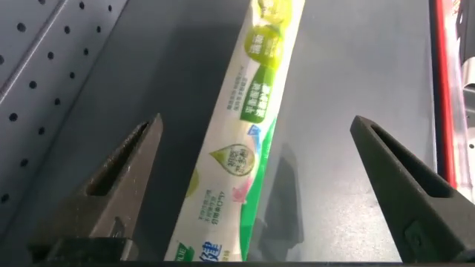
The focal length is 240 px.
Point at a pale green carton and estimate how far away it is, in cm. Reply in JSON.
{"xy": [217, 217], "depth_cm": 11.6}
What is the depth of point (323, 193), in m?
0.174
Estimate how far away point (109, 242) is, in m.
0.064
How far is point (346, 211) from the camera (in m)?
0.170
